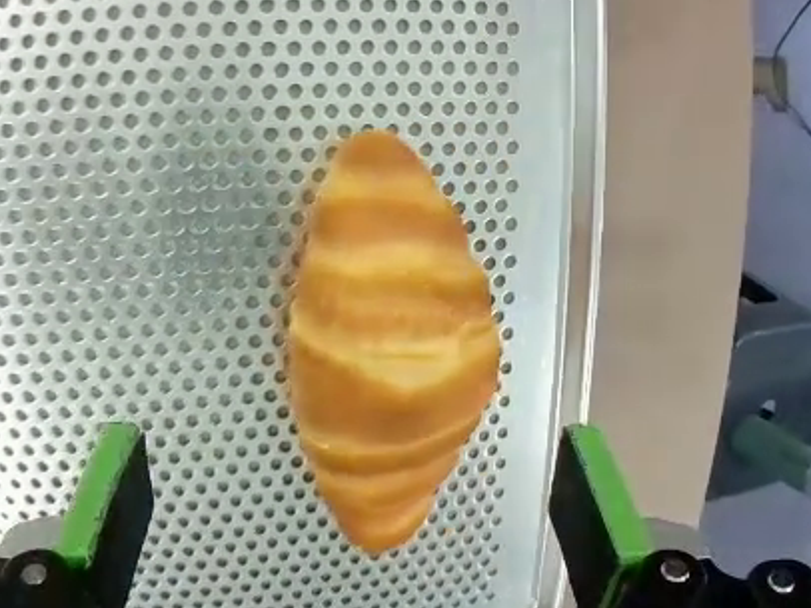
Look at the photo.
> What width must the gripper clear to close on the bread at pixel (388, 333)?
roughly 67 mm
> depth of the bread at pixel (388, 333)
The camera is 205 mm from the bread at pixel (388, 333).
